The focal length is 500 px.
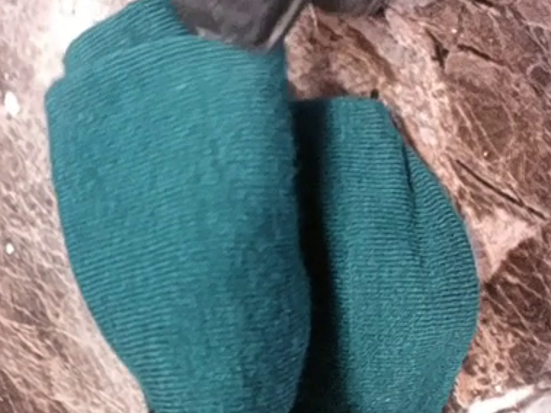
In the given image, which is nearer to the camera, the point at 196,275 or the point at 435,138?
the point at 196,275

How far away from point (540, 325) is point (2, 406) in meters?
0.13

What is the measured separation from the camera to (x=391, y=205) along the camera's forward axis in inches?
3.30

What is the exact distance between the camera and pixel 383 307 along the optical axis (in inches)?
3.26

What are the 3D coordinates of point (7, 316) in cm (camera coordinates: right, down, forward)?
(-6.3, 2.6, 10.4)

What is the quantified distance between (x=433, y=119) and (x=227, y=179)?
47 mm

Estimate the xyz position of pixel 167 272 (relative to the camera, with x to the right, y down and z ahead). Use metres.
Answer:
(-0.014, 0.009, 0.063)

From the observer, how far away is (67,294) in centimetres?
10.2

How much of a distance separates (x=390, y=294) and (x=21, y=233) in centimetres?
8.0

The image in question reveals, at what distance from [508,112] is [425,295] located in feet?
0.13

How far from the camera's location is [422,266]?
0.08m

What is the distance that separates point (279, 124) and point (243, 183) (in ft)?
0.04

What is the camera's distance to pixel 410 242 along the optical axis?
3.30 inches

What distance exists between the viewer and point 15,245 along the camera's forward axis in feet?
0.34

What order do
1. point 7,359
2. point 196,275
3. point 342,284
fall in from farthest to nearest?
point 7,359
point 342,284
point 196,275

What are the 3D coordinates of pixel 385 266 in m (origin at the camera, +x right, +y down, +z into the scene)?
(0.019, 0.010, 0.083)

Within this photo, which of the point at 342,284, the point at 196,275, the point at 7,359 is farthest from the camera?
the point at 7,359

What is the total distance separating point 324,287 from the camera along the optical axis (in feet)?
0.28

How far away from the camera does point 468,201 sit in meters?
0.09

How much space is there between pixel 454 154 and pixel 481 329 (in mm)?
34

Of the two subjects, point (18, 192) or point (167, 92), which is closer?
point (167, 92)

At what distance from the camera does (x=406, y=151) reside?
8.8 centimetres

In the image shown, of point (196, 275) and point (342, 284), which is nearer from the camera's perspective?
point (196, 275)
